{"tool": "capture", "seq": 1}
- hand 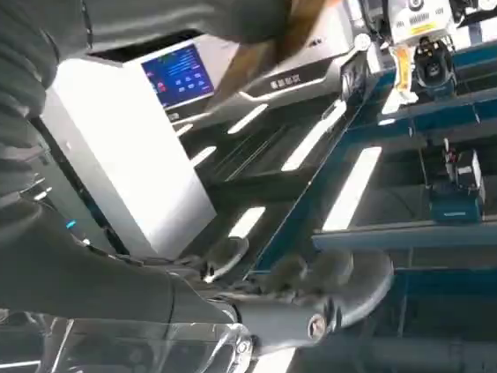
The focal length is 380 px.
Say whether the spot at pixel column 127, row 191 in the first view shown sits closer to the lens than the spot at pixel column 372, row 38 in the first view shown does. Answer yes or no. no
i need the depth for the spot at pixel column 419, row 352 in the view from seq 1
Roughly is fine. roughly 1.9 meters
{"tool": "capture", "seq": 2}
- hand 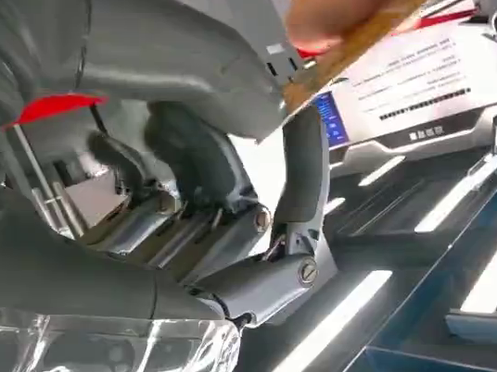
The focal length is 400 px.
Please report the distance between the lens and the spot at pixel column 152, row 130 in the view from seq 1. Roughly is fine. roughly 4.2 meters
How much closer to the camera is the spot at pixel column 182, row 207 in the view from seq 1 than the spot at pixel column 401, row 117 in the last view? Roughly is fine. 4.8 meters
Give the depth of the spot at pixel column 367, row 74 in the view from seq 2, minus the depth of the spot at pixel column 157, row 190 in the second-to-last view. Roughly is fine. 5.2 meters
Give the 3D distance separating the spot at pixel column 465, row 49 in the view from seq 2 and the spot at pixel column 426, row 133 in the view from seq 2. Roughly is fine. roughly 1.9 meters
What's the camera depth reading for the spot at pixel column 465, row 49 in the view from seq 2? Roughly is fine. roughly 8.0 meters
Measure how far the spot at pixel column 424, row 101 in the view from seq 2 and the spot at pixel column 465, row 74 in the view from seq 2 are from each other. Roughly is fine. roughly 1.0 meters
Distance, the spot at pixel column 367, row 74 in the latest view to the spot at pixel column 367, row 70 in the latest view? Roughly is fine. roughly 0.1 meters
